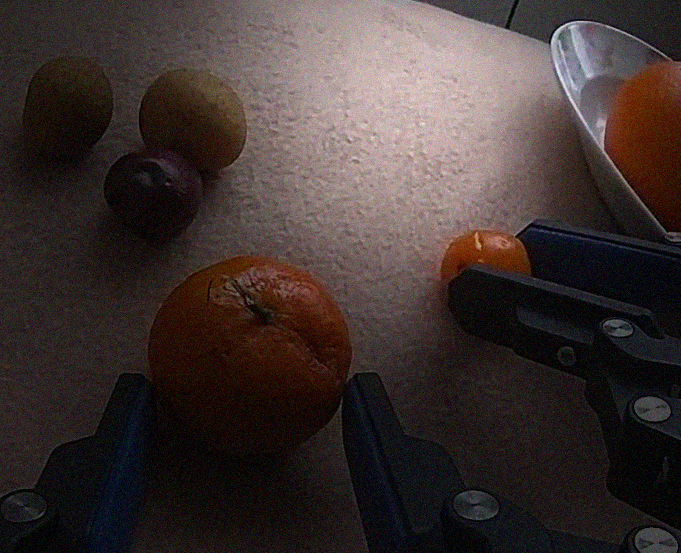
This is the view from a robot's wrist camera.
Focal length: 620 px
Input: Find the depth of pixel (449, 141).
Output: About 21.4 cm
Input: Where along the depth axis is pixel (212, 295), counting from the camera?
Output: About 11.2 cm
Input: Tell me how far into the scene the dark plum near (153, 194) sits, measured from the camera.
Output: About 13.7 cm
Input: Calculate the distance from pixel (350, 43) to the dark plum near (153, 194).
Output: About 12.4 cm
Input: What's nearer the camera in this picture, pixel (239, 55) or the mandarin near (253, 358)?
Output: The mandarin near (253, 358)
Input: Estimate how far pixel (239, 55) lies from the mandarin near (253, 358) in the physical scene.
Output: About 12.6 cm
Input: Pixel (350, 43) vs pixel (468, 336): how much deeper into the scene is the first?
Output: About 6.0 cm
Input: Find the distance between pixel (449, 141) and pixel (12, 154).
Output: About 14.5 cm
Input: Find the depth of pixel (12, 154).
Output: About 14.2 cm
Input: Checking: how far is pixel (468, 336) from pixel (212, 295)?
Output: About 8.2 cm
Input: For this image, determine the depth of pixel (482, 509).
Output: About 8.1 cm
